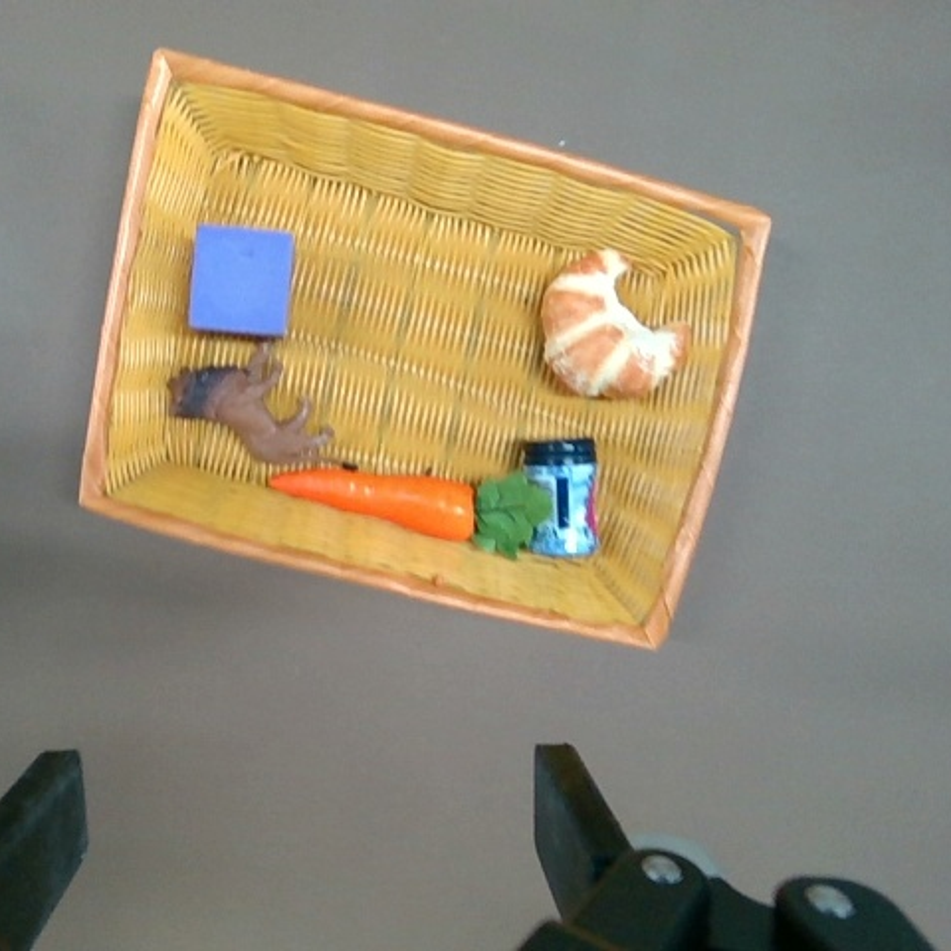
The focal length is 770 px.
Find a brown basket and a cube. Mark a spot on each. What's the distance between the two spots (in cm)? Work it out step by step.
Brown basket: pixel (434, 228), depth ≈ 52.9 cm
Cube: pixel (242, 268), depth ≈ 46.9 cm
Difference in the image plane ≈ 13.1 cm
Depth difference = 52.9 - 46.9 = 6.0 cm
Straight-line distance = √(difference in the image plane² + depth difference²) = √(13.1² + 6.0²) = 14.4 cm
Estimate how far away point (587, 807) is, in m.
0.12
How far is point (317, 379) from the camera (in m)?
0.54
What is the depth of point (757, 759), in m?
0.58
